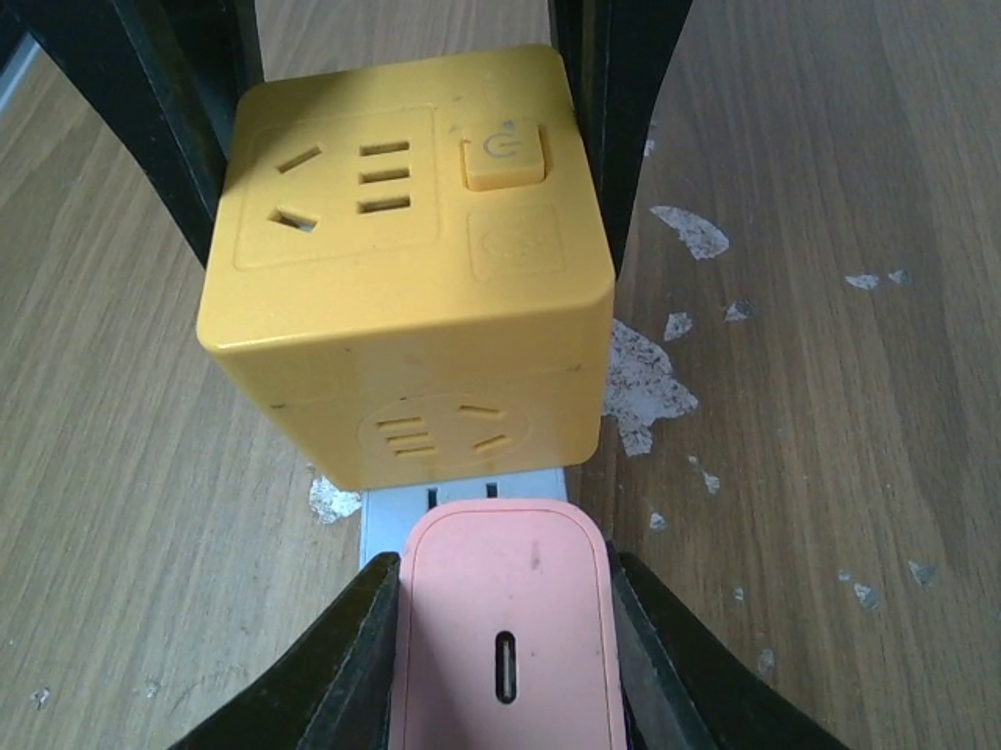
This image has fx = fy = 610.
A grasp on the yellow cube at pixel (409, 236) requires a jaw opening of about 58 mm.
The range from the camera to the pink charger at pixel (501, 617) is 76 mm.
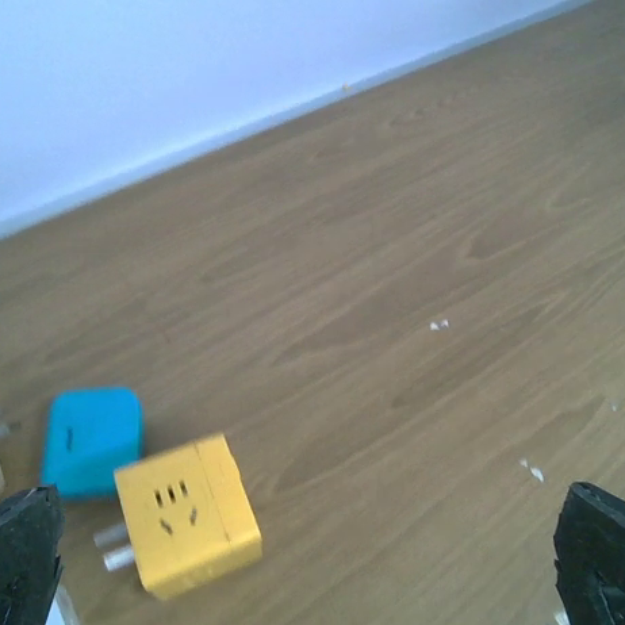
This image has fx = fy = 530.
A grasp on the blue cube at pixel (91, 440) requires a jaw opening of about 58 mm.
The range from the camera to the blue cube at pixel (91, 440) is 316 mm.
